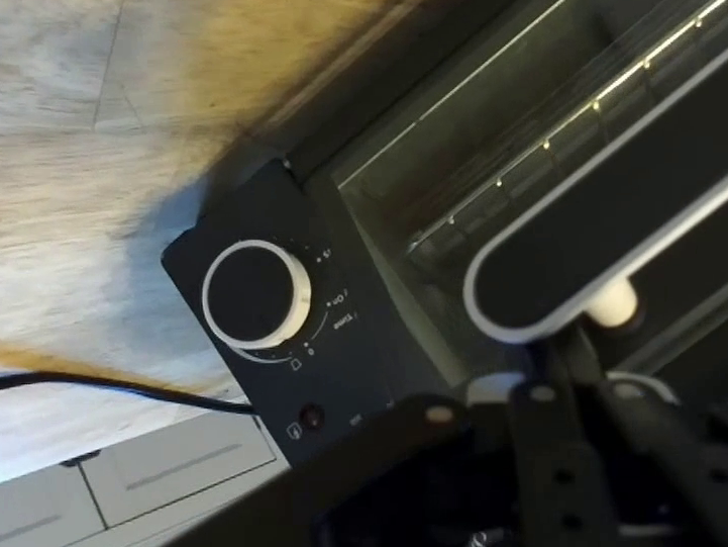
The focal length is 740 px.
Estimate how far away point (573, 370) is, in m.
0.138
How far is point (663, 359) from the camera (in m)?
0.258
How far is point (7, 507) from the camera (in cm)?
122.9
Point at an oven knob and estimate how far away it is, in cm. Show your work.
Pixel: (255, 296)
Edges: (256, 240), (256, 349)
Size in pixels = 349 - 240 = 109 px
Real size ≈ 4.3 cm
Depth = focal length * real size / size in pixels = 740 * 4.3 / 109 = 29.2 cm
